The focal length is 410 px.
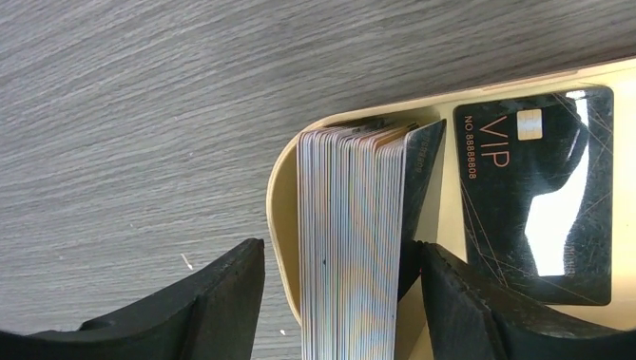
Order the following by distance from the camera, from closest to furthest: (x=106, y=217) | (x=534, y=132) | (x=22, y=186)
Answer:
1. (x=534, y=132)
2. (x=106, y=217)
3. (x=22, y=186)

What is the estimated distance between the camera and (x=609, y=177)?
0.462 ft

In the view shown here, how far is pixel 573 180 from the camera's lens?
5.69 inches

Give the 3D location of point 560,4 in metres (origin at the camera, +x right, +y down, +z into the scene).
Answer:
(0.086, -0.062, 0.141)

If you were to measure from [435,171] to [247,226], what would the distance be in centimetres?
10.5

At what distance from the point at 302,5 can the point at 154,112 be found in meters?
0.097

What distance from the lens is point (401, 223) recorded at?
4.72 inches

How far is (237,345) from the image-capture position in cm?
11.0

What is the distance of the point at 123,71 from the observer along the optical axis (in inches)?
8.72

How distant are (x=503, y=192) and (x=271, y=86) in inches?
4.35

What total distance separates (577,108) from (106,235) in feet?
0.836

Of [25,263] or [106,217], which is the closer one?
[106,217]

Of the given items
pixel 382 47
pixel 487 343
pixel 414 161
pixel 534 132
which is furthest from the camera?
pixel 382 47

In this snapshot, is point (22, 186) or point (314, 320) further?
point (22, 186)

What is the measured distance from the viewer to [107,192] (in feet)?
0.808

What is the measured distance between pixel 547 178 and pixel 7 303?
1.203ft

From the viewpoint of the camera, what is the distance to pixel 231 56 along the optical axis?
19.6cm

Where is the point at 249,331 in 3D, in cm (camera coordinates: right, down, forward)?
(-2.1, 4.6, 12.4)

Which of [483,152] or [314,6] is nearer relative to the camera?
[483,152]

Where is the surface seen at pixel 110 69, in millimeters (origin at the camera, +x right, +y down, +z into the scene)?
(-107, -57, 224)

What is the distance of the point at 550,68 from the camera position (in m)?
0.147

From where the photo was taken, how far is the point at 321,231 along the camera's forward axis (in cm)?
13.3

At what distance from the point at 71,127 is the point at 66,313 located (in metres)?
0.135
